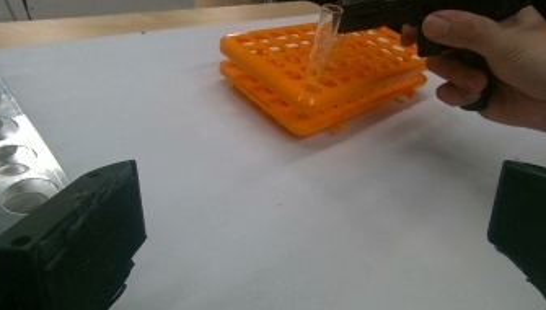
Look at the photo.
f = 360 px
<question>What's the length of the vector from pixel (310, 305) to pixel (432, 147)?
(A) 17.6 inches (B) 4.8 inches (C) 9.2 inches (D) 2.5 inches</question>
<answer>(C) 9.2 inches</answer>
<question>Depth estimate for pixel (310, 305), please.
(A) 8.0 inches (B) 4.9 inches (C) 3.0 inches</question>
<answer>(A) 8.0 inches</answer>
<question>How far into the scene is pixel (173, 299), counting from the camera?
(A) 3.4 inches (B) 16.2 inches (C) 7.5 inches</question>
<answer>(C) 7.5 inches</answer>
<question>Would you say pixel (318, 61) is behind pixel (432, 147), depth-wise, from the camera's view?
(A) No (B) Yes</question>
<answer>(A) No</answer>
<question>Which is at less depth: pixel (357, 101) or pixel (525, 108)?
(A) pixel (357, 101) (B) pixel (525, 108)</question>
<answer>(B) pixel (525, 108)</answer>
